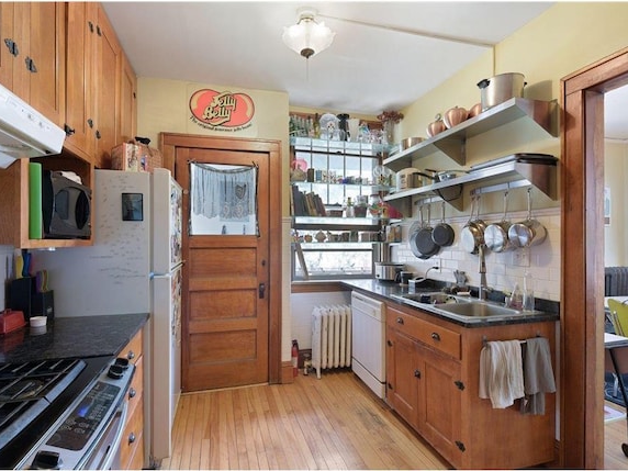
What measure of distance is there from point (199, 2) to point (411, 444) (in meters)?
3.01

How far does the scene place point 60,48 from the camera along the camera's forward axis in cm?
146

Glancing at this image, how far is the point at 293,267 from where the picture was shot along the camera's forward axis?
3.45 m

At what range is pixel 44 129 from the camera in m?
0.96

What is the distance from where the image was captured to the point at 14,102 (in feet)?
2.68

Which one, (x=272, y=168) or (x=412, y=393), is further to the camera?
(x=272, y=168)

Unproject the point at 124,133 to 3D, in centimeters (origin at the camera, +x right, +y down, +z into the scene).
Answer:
(-141, -76, 243)

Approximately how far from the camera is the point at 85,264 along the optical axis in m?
1.81

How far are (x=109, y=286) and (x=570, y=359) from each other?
264 centimetres

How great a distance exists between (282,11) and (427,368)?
2385 mm

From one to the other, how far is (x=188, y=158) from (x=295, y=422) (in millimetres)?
2330

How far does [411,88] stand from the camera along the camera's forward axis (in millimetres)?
3028

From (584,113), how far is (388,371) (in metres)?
2.09

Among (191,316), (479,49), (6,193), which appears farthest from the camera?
(191,316)

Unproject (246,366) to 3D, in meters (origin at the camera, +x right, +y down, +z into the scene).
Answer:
(-0.62, 1.20, 3.00)

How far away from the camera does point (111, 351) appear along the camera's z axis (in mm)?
1307

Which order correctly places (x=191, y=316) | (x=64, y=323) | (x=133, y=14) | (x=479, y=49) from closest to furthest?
(x=64, y=323), (x=133, y=14), (x=479, y=49), (x=191, y=316)

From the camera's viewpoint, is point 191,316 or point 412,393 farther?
point 191,316

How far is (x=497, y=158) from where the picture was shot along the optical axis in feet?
7.42

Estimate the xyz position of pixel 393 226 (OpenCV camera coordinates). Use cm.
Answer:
(85, -9, 349)

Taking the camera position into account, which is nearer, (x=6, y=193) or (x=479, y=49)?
(x=6, y=193)

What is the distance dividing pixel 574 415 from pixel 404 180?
1999 millimetres

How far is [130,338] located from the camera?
1494 millimetres
